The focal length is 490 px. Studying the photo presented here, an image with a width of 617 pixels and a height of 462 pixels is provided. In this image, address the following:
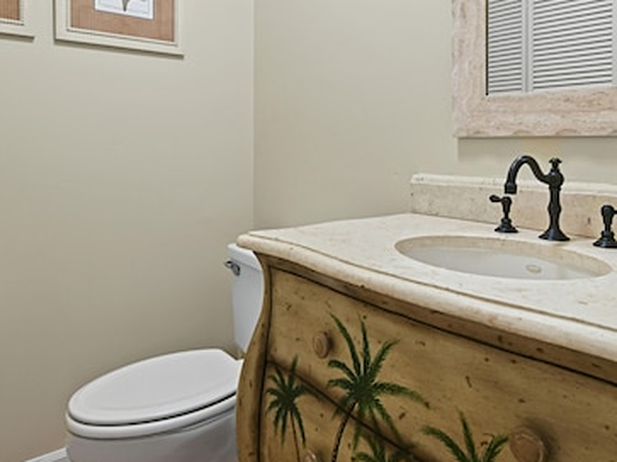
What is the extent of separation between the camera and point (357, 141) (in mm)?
1608

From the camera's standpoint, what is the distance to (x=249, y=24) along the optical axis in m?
2.03

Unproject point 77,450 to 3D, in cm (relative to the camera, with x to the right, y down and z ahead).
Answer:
(-58, 55, 133)

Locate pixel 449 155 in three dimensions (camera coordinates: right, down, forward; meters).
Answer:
(0.39, -0.21, 1.33)

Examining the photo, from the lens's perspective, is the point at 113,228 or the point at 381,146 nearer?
the point at 381,146

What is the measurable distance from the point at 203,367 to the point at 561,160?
121cm

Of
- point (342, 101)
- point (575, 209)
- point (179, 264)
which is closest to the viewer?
point (575, 209)

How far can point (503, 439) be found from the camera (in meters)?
0.61

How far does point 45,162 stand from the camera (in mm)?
1646

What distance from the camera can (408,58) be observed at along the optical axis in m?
1.40

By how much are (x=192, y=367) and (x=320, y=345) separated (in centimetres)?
85

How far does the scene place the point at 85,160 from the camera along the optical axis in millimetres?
1722

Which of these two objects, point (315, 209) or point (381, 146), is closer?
point (381, 146)

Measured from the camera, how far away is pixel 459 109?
1262 mm

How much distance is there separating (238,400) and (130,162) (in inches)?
42.2

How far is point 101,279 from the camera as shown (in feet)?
5.93

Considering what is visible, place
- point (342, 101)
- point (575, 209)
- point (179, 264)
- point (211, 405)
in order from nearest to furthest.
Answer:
point (575, 209), point (211, 405), point (342, 101), point (179, 264)

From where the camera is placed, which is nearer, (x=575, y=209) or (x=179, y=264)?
(x=575, y=209)

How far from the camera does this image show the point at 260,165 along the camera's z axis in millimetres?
2088

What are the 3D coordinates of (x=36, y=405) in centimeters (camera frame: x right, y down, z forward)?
(-90, 57, 174)

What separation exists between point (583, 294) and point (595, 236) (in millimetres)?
482

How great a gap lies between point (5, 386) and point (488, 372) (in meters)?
1.61

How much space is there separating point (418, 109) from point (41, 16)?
125cm
